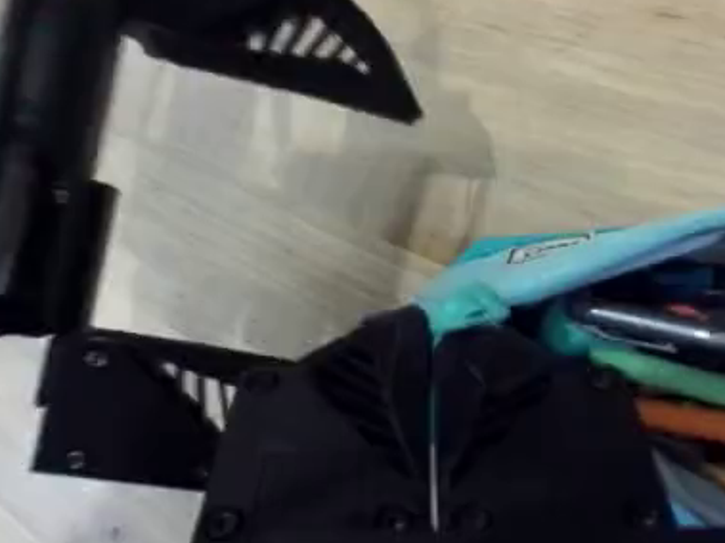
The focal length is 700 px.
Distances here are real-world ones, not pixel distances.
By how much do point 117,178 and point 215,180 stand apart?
0.071 m

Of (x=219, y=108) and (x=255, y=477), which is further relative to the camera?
(x=219, y=108)

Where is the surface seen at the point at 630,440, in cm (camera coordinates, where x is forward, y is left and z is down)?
(12.3, -4.9, 3.1)

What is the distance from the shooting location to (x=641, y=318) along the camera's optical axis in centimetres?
22.1

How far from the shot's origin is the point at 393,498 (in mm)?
115

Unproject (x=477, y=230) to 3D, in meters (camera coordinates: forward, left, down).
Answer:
(0.328, -0.054, -0.019)

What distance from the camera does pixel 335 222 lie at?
0.362 meters

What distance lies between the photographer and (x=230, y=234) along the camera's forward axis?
0.389 m

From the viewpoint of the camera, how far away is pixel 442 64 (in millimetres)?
353

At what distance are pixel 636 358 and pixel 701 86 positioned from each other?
0.474ft

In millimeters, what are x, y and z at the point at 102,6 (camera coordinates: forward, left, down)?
(199, 71, -73)

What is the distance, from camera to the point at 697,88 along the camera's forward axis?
29.6 cm

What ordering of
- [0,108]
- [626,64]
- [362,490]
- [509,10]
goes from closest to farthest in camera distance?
[362,490]
[0,108]
[626,64]
[509,10]

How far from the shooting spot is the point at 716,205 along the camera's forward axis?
28.3 centimetres

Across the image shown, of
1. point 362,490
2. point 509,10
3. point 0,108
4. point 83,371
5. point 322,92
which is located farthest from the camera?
point 509,10

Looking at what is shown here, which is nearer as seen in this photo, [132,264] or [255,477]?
[255,477]

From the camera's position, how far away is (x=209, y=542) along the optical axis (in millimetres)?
109

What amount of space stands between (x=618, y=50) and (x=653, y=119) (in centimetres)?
3.8

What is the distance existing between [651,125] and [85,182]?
23.1cm

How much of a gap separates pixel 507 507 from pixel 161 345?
151 mm

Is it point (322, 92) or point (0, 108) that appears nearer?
point (0, 108)

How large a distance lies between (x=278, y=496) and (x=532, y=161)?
0.242 m

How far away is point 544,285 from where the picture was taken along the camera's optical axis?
0.685ft
